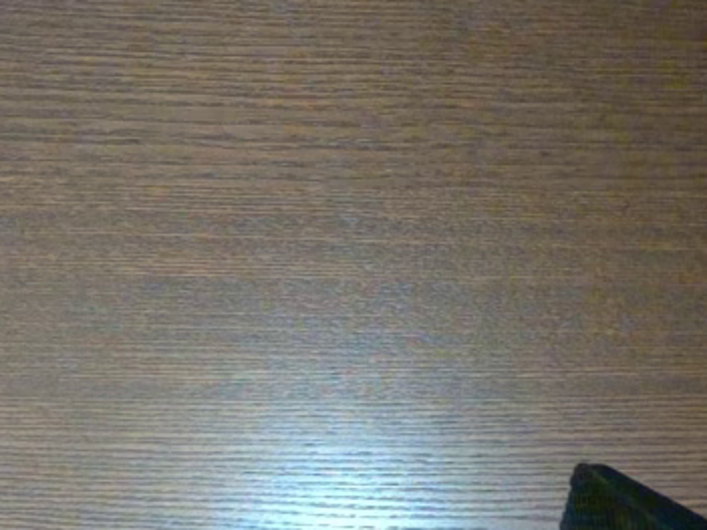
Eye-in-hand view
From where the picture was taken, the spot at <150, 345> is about 242 mm away.
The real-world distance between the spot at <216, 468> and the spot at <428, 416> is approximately 87 mm.
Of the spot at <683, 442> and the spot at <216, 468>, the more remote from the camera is the spot at <683, 442>.
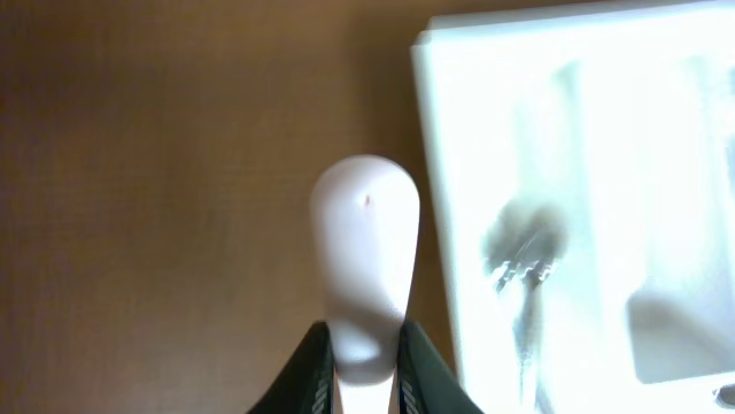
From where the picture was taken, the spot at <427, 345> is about 77 mm away.
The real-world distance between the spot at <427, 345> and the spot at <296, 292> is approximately 186 mm.
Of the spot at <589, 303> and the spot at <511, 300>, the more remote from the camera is the spot at <511, 300>.
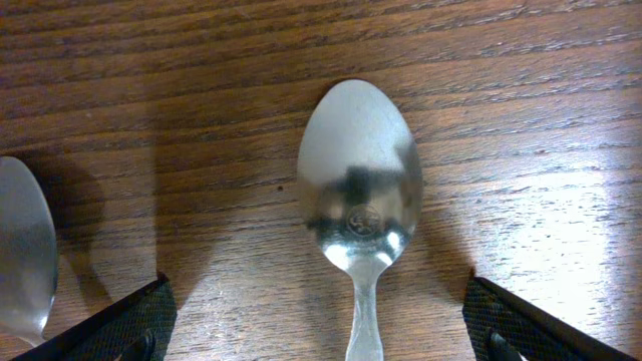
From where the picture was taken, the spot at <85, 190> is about 83 mm away.
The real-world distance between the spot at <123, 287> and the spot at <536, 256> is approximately 120 mm.
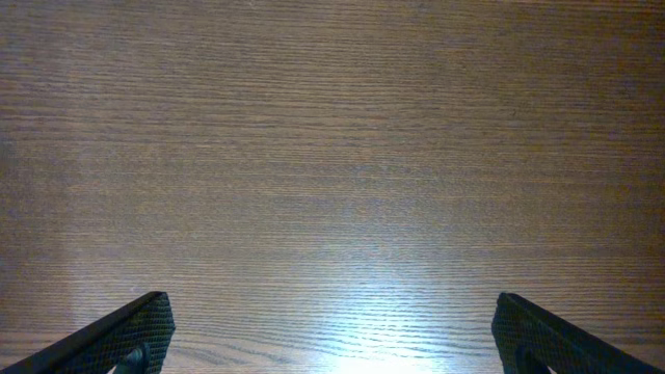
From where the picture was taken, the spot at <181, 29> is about 226 mm away.
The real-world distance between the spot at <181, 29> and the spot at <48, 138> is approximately 119 mm.
